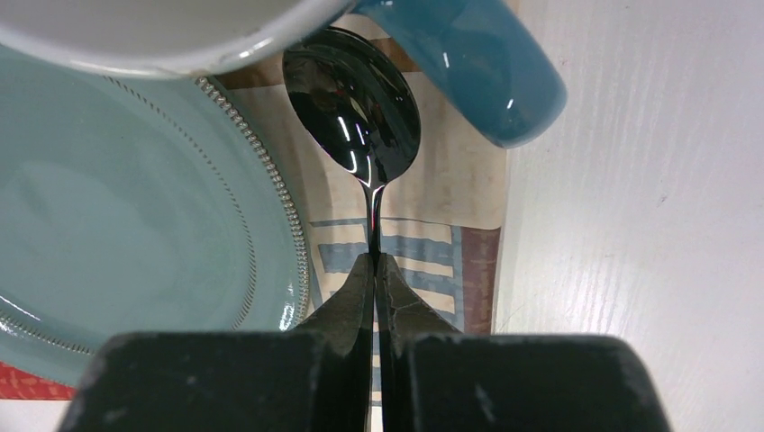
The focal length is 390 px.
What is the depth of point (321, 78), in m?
0.119
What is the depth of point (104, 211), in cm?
17.4
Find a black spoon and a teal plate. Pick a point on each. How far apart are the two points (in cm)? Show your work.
Black spoon: pixel (351, 98), depth ≈ 11.9 cm
Teal plate: pixel (152, 240), depth ≈ 18.0 cm
Gap in the image plane ≈ 10.8 cm
Depth gap = 18.0 − 11.9 = 6.1 cm
Straight-line distance = √(gap in the image plane² + depth gap²) = √(10.8² + 6.1²) = 12.4 cm
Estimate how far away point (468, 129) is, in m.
0.142
